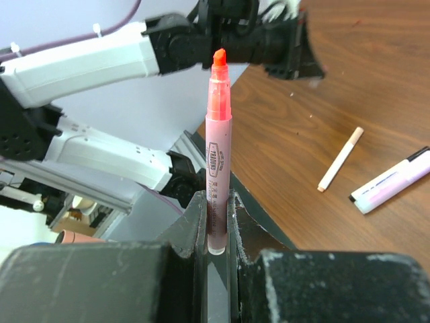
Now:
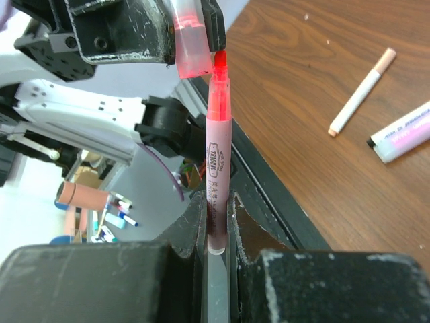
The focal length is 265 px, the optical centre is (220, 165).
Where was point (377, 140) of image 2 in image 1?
[356, 196]
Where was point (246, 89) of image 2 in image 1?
[243, 149]
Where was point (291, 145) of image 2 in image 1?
[287, 198]
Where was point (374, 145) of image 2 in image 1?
[354, 200]
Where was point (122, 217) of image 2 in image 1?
hidden
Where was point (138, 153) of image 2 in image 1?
[138, 202]
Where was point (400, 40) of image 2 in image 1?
[364, 120]
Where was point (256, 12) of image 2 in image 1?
[249, 85]
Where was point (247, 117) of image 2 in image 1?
[246, 173]
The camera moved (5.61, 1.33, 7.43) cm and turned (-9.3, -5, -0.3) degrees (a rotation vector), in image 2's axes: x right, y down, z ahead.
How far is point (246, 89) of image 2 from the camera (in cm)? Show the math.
Same point in image 1: (243, 149)
Lens distortion: small
Corrected for the turn = (243, 149) rotated by (9.3, 5, 0.3) degrees = (268, 105)
Shift in x = 268 - 246 = 22 px
Pixels from centre = 268 - 220 = 48 px
Depth = (focal length × move right - pixels from centre × move ahead) / shift = (265 × 5.61 - 48 × 7.43) / 22 = (1486.65 - 356.64) / 22 = 1130.01 / 22 = 51.4 cm
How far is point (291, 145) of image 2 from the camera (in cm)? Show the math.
Same point in image 1: (287, 198)
Lens distortion: small
Corrected for the turn = (287, 198) rotated by (9.3, 5, 0.3) degrees = (312, 156)
Shift in x = 312 - 291 = 21 px
Pixels from centre = 312 - 220 = 92 px
Depth = (focal length × move right - pixels from centre × move ahead) / shift = (265 × 5.61 - 92 × 7.43) / 21 = (1486.65 - 683.56) / 21 = 803.09 / 21 = 38.2 cm
